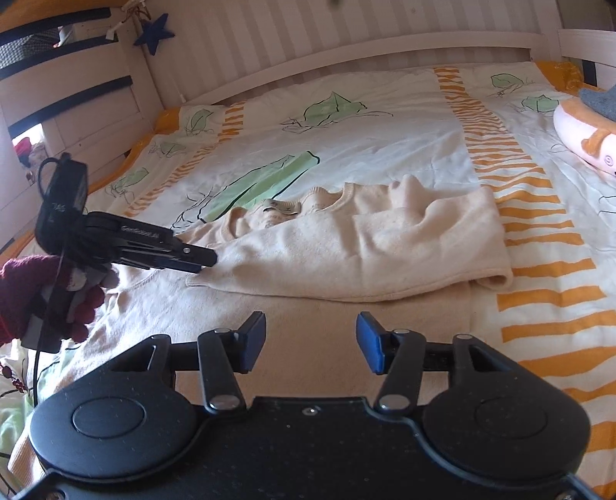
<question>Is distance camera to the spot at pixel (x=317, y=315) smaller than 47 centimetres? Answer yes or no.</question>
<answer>yes</answer>
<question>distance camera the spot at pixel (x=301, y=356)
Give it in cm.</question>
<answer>About 18.2 centimetres.</answer>
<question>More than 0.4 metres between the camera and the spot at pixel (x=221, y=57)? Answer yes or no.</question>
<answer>yes</answer>
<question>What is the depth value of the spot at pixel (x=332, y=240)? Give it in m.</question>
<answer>The spot at pixel (x=332, y=240) sits about 0.273 metres away.</answer>
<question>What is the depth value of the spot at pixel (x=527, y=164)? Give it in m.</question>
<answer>About 0.298 metres.</answer>
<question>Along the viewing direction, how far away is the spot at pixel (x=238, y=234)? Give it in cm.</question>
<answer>About 36.6 centimetres.</answer>
